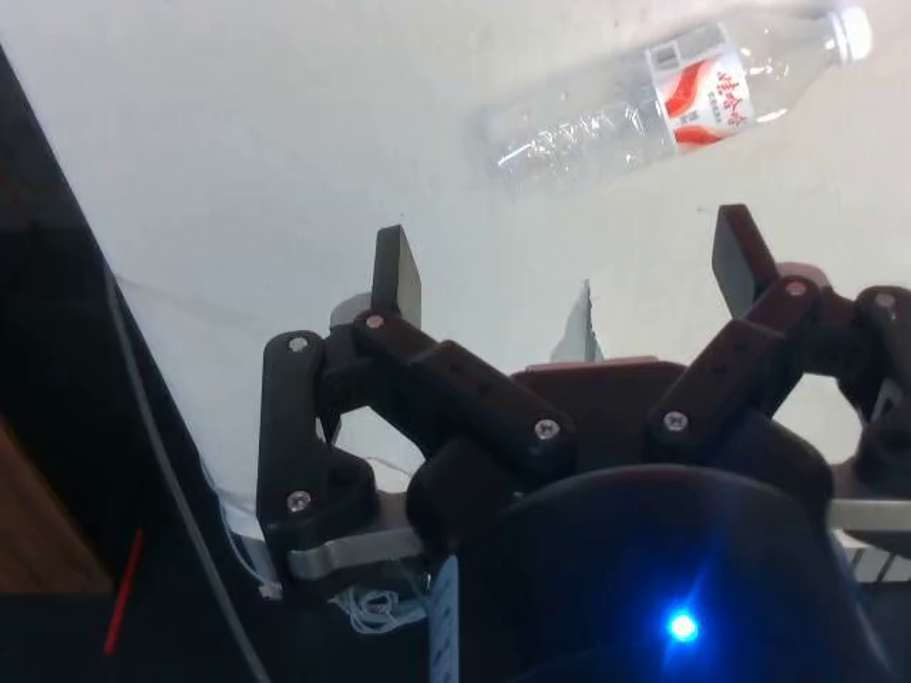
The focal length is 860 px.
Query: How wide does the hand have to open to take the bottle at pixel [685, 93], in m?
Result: 0.069 m
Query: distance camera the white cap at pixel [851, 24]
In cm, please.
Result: 48.9 cm
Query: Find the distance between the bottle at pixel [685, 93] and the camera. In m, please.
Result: 0.502 m
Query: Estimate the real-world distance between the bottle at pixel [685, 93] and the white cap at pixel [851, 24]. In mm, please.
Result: 97 mm
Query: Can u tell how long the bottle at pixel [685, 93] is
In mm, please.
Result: 238 mm
